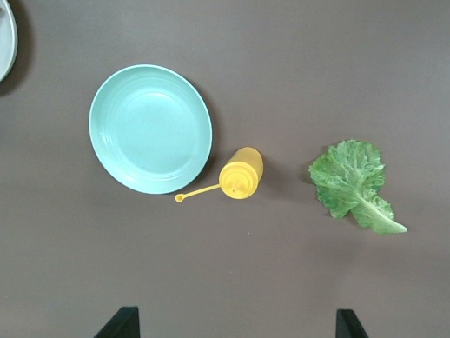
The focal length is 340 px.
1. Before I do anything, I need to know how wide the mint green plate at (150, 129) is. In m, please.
roughly 0.199 m
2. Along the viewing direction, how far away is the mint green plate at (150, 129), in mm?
Close to 540 mm.
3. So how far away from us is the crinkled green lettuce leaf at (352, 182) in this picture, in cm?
It's about 51.8 cm away.
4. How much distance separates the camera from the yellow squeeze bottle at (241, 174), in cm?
Somewhere near 40.0 cm.
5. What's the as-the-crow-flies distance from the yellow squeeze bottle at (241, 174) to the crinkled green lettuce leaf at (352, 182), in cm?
My estimate is 20.2 cm.
